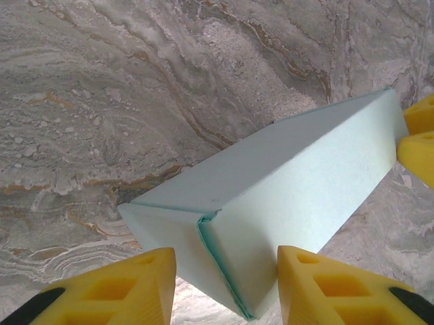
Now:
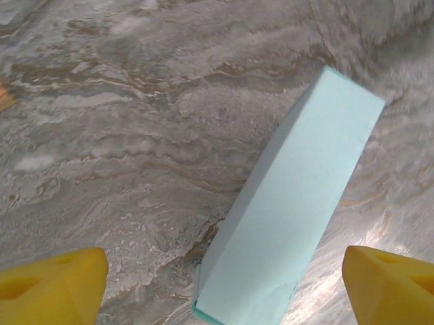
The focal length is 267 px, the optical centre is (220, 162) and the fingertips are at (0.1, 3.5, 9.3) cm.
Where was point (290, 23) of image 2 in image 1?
[316, 41]
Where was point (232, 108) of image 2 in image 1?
[248, 68]
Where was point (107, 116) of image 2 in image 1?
out of view
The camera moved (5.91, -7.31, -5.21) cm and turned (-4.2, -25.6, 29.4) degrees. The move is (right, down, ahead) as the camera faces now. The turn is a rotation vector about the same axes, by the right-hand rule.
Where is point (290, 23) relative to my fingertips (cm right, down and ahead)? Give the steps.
In image 1: (316, 41)
Lens distortion: small
Corrected for the turn = (316, 41) rotated by (4.2, 25.6, -29.4) degrees = (378, -95)
Disparity in y = -95 - 23 = -118 px
Pixels from centre = -95 - 162 = -257 px
Depth = (focal length * move down - pixels from centre * move ahead) / disparity = (267 * (-7.31) - (-257) * (-5.21)) / (-118) = (-1951.77 - 1338.97) / (-118) = -3290.74 / (-118) = 27.9 cm
Right of the camera: about 7.4 cm
Down from the camera: about -14.8 cm
From the fingertips = (right, down, depth) - fingertips = (7.4, -14.8, 27.9) - (0.1, 3.5, 9.3) = (7.3, -18.3, 18.6) cm
Is that point where the fingertips would close? no
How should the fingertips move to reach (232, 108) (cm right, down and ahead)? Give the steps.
In image 1: (248, 68)
Lens distortion: small
Corrected for the turn = (248, 68) rotated by (4.2, 25.6, -29.4) degrees = (313, -1)
Disparity in y = -1 - 108 = -109 px
Pixels from centre = -1 - 162 = -163 px
Depth = (focal length * move down - pixels from centre * move ahead) / disparity = (267 * (-7.31) - (-163) * (-5.21)) / (-109) = (-1951.77 - 849.23) / (-109) = -2801 / (-109) = 25.7 cm
Right of the camera = (x - centre x) * depth / focal length = (232 - 220) * 25.7 / 267 = 1.2 cm
Down from the camera = (y - centre y) * depth / focal length = (108 - 162) * 25.7 / 267 = -5.2 cm
From the fingertips = (right, down, depth) - fingertips = (1.2, -5.2, 25.7) - (0.1, 3.5, 9.3) = (1.1, -8.7, 16.4) cm
Is that point where the fingertips would close? no
